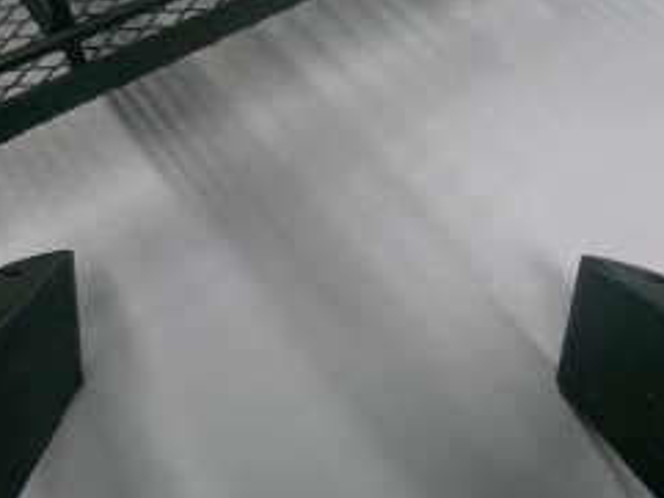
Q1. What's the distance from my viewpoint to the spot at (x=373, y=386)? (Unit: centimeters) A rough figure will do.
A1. 10 centimeters.

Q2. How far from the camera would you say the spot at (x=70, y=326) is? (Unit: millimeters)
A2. 81 millimeters.

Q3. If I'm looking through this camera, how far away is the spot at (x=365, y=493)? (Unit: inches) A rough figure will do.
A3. 4 inches.

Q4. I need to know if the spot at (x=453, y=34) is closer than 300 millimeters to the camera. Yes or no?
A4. Yes.

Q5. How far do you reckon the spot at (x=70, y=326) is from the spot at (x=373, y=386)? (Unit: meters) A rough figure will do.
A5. 0.05 meters.

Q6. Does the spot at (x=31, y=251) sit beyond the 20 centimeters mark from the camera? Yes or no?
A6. No.

